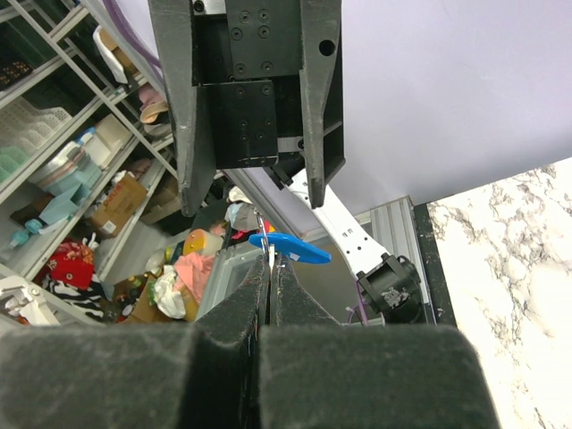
point x=103, y=117 depth estimate (meters)	2.46
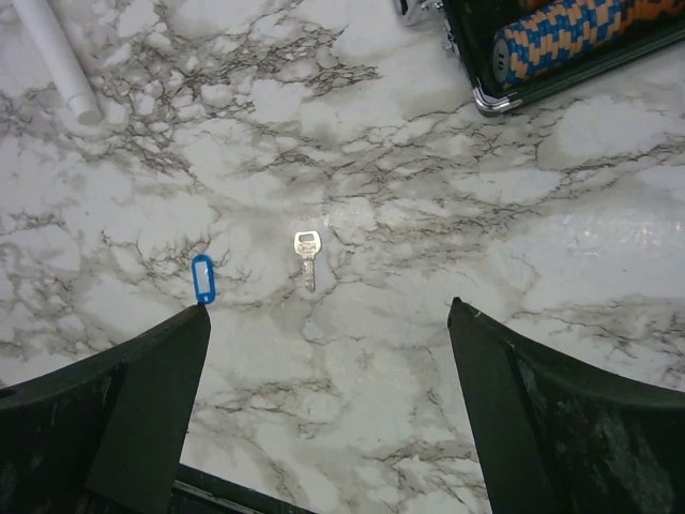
point x=333, y=483 depth estimate (meters)	0.36
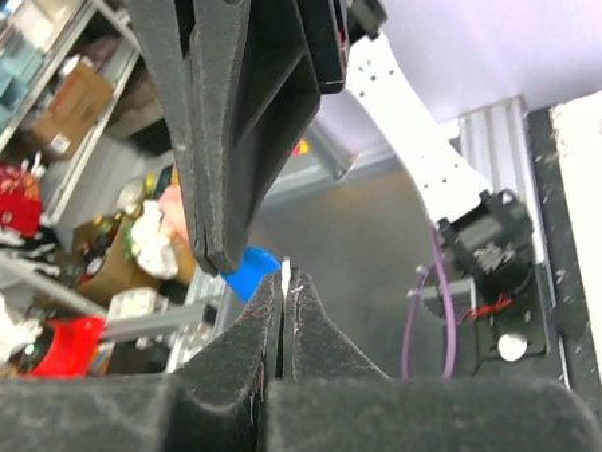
point x=105, y=283 depth estimate (meters)	2.08
